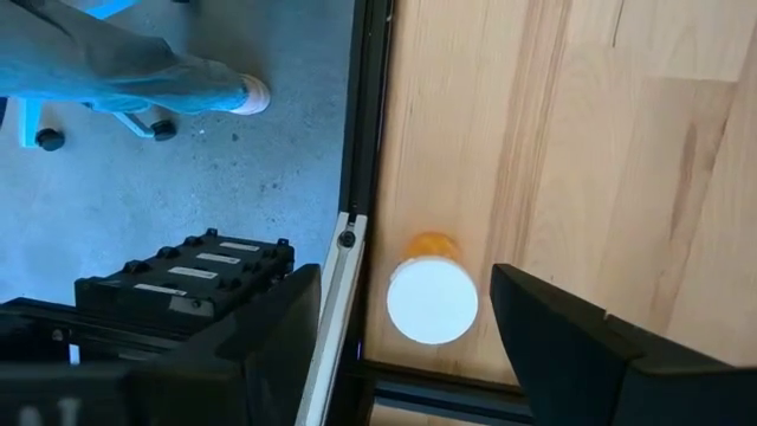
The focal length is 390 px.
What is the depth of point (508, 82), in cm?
22.3
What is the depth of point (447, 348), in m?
0.262
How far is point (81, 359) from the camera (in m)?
0.277
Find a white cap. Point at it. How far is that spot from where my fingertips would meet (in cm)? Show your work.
Where the fingertips would meet: at (415, 276), depth ≈ 10.9 cm
White cap: at (432, 299), depth ≈ 18.8 cm
Ahead = object depth - fingertip depth = 18.8 - 10.9 = 7.9 cm
Right of the fingertips ≈ 1.6 cm
Down from the fingertips ≈ 2.5 cm
Straight-line distance = sqrt(ahead^2 + right^2 + down^2) = sqrt(7.9^2 + 1.6^2 + 2.5^2) = 8.4 cm
